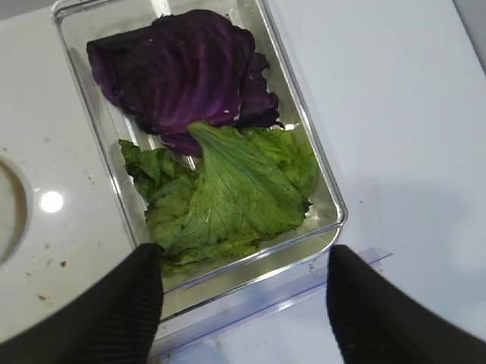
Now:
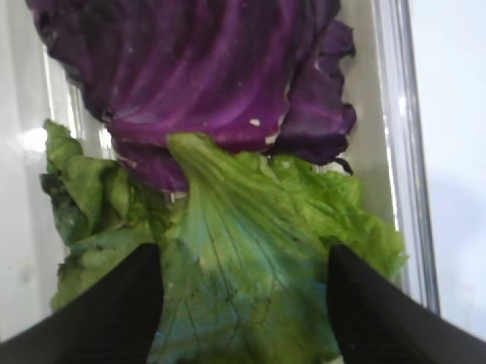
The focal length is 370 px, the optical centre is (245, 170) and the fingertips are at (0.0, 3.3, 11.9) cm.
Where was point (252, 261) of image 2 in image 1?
[242, 181]
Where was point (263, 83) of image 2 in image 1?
[225, 92]
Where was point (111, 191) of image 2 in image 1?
[163, 165]
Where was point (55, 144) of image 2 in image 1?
[126, 150]
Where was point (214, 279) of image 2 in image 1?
[225, 194]
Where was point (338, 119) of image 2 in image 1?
[267, 100]
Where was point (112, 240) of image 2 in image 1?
[169, 189]
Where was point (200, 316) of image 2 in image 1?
[223, 213]
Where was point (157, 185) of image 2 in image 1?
[186, 153]
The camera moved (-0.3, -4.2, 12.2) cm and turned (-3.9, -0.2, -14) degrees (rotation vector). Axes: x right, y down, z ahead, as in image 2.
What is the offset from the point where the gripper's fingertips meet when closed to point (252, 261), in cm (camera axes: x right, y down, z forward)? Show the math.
In image 1: (242, 181)
Lens distortion: small
With the camera's turn undone = (242, 181) rotated by (3.9, 0.2, 14) degrees = (244, 155)
Disparity in y = 155 - 261 = -106 px
Pixels from centre = 155 - 170 = -15 px
Depth = (focal length * move down - pixels from centre * move ahead) / disparity = (370 * (-4.2) - (-15) * 12.2) / (-106) = (-1554 - (-183)) / (-106) = -1371 / (-106) = 12.9 cm
Right of the camera = (x - centre x) * depth / focal length = (252 - 245) * 12.9 / 370 = 0.2 cm
Down from the camera = (y - centre y) * depth / focal length = (261 - 170) * 12.9 / 370 = 3.2 cm
Offset = (right, down, depth) - fingertips = (0.2, 3.2, 12.9) - (0.0, 3.3, 11.9) = (0.2, -0.1, 1.0) cm
Between the fingers? maybe
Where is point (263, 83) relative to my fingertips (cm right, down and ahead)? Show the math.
In image 1: (225, 92)
Lens distortion: small
With the camera's turn undone = (225, 92) rotated by (3.9, 0.2, 14) degrees = (249, 63)
Disparity in y = 63 - 83 = -20 px
Pixels from centre = 63 - 170 = -107 px
Depth = (focal length * move down - pixels from centre * move ahead) / disparity = (370 * (-4.2) - (-107) * 12.2) / (-20) = (-1554 - (-1305.4)) / (-20) = -248.6 / (-20) = 12.4 cm
Right of the camera = (x - centre x) * depth / focal length = (263 - 245) * 12.4 / 370 = 0.6 cm
Down from the camera = (y - centre y) * depth / focal length = (83 - 170) * 12.4 / 370 = -2.9 cm
Offset = (right, down, depth) - fingertips = (0.6, -2.9, 12.4) - (0.0, 3.3, 11.9) = (0.6, -6.2, 0.5) cm
Between the fingers? no
